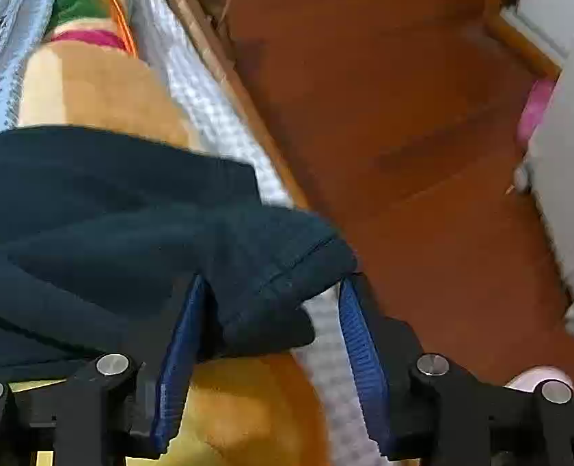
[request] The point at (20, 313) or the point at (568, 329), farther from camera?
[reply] point at (568, 329)
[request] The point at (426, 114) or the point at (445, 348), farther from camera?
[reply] point at (426, 114)
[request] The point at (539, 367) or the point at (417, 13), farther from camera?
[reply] point at (417, 13)
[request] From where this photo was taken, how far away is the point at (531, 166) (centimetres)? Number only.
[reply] 70.1
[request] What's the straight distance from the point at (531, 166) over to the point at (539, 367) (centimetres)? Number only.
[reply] 37.3
